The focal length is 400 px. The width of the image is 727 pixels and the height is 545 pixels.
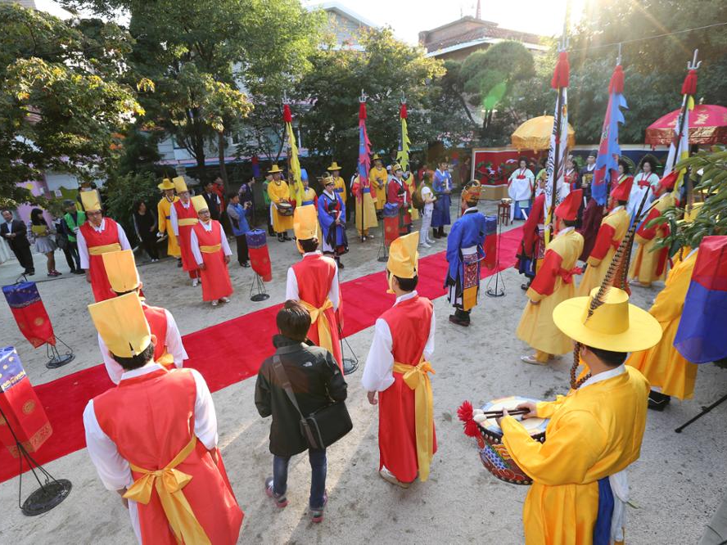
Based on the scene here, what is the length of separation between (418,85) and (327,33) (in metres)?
3.68

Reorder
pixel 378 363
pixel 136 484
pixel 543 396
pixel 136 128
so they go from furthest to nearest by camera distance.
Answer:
pixel 136 128, pixel 543 396, pixel 378 363, pixel 136 484

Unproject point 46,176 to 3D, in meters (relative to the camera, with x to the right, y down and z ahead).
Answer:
(-12.28, -3.72, 15.31)

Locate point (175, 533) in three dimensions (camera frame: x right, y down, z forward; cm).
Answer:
(-104, 145, 219)

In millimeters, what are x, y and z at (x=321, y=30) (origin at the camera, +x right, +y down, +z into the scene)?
(-1374, -7898, 12982)

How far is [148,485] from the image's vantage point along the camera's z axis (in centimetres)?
202

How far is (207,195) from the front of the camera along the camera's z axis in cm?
1002

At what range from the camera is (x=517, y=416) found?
223 centimetres

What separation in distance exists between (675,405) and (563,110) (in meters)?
3.35

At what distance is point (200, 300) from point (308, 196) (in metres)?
4.11

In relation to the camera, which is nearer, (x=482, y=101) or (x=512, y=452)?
(x=512, y=452)

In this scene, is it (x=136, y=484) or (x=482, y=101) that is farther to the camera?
(x=482, y=101)

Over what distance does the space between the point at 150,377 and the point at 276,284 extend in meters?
5.85

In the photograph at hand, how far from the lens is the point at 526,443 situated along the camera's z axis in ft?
6.19

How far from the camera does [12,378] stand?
3.33 m

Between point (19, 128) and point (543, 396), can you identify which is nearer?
point (543, 396)

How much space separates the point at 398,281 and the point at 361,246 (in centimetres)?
746

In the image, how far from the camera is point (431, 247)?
9.85 metres

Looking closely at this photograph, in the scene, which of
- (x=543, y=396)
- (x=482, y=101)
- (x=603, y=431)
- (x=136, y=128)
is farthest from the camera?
(x=482, y=101)

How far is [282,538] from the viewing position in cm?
282

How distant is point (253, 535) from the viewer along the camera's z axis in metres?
2.85

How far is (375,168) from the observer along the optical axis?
12.0 metres

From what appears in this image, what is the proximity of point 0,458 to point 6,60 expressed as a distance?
508 cm
